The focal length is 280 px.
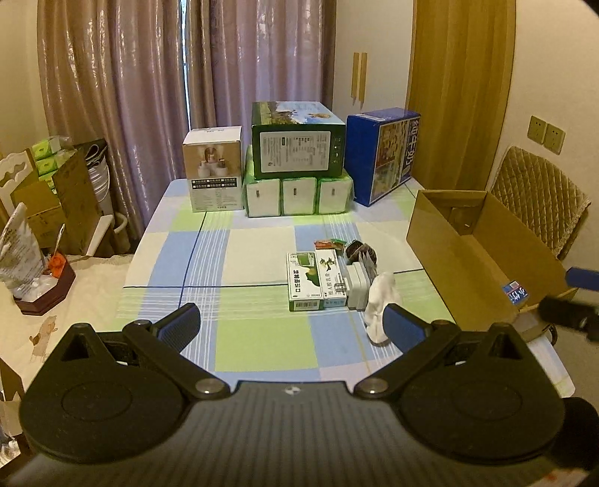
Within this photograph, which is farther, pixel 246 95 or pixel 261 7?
pixel 246 95

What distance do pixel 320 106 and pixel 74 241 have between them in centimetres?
108.6

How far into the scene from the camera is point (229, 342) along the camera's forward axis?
1.306 feet

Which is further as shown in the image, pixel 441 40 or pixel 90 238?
pixel 90 238

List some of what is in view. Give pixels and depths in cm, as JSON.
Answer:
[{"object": "curtains", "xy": [149, 75], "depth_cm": 121.0}, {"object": "white box", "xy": [213, 171], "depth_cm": 61.7}, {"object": "blue milk carton", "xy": [381, 154], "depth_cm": 64.9}, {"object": "checked tablecloth", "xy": [262, 337], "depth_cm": 40.9}, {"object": "green carton", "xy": [297, 144], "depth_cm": 57.6}]

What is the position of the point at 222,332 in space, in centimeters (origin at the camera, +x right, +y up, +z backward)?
(-10.9, -14.8, -41.4)

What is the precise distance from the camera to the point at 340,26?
113.5cm

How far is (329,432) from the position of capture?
1.80 inches

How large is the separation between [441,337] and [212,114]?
5.251ft

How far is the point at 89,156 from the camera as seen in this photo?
3.861 ft

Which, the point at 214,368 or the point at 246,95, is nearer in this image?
the point at 214,368

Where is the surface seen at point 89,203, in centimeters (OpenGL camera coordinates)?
(-100.7, 17.4, -112.0)

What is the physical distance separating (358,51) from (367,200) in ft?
2.619

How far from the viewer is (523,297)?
15.84 inches

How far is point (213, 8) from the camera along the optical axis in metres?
1.065

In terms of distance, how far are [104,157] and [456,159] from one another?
173.3 cm

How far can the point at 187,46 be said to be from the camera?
3.746 ft

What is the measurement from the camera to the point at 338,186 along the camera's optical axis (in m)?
0.642
